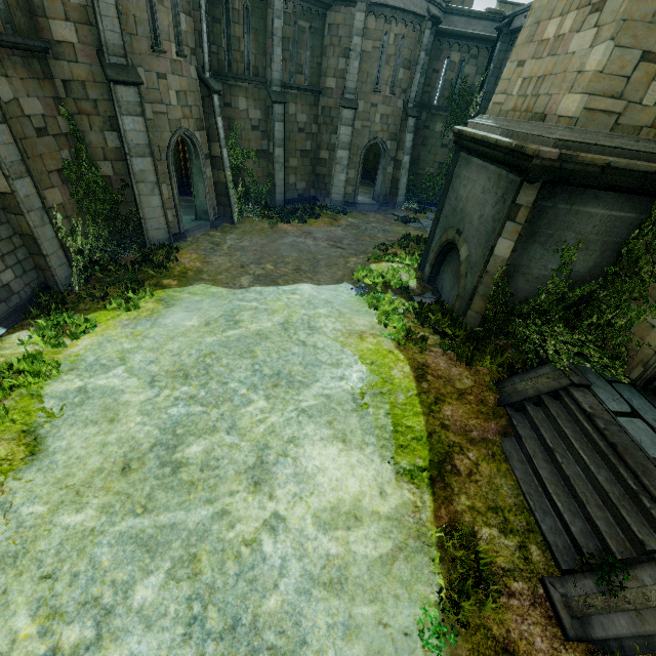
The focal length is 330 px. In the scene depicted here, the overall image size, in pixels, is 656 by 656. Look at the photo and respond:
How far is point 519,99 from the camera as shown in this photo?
27.7 feet

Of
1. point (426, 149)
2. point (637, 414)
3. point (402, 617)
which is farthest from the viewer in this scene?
point (426, 149)

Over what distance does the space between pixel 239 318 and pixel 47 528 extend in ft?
18.3

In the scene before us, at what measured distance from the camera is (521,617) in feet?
14.9

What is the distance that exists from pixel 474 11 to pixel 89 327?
2427cm

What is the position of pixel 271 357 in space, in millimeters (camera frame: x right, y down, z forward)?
(-1344, 690, 7750)

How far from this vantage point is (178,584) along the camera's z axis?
431cm

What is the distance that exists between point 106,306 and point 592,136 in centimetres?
1221

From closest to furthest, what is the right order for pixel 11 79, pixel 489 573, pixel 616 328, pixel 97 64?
pixel 489 573
pixel 616 328
pixel 11 79
pixel 97 64

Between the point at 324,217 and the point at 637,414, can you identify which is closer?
the point at 637,414

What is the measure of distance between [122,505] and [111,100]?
12.0 m

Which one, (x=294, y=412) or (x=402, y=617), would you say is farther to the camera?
(x=294, y=412)

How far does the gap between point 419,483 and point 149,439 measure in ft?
15.8

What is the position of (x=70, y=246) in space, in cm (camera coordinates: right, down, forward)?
(-725, -229, 922)

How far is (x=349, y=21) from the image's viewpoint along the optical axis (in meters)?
16.5

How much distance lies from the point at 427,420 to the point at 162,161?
12785 millimetres

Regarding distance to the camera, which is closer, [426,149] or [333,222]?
[333,222]

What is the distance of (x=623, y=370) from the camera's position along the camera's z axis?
7414mm

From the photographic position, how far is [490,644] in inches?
169

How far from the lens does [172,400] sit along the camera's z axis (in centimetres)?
640

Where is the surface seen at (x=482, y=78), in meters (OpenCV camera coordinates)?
(9.12, -14.76, 19.39)

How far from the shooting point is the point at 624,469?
554 cm

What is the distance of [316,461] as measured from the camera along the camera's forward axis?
572 centimetres
